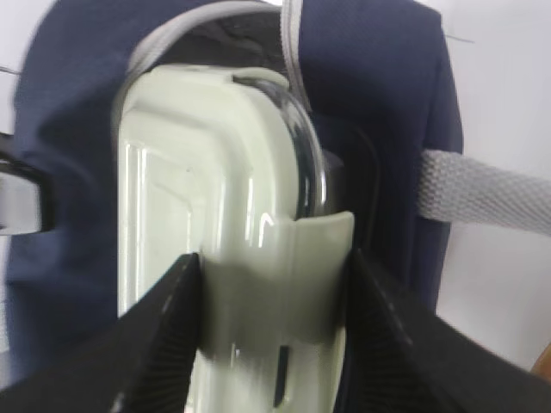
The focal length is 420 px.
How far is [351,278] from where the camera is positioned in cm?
10.7

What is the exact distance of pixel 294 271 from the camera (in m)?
0.096

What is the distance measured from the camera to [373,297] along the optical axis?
0.092 metres

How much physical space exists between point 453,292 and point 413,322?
0.242 metres

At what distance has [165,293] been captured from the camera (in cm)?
9.1

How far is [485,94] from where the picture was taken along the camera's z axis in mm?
304

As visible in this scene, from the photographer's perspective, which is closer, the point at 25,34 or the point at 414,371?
the point at 414,371

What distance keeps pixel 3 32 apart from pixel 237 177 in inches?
23.60

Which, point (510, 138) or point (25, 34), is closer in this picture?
point (510, 138)

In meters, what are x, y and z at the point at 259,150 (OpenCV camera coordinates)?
(-0.004, -0.009, 0.096)

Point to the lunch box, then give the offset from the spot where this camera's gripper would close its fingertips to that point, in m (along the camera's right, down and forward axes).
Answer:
(224, 258), offset (-0.012, -0.009, -0.021)

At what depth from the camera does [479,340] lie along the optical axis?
27.9 cm

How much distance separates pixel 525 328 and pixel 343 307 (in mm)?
205

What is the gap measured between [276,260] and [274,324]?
1.6cm

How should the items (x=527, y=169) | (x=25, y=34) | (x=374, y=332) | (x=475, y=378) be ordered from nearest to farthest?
(x=475, y=378) < (x=374, y=332) < (x=527, y=169) < (x=25, y=34)

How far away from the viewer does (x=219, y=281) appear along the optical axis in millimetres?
103

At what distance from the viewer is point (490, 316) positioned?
276 mm

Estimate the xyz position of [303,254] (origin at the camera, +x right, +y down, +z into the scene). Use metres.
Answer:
(0.006, 0.014, 0.096)
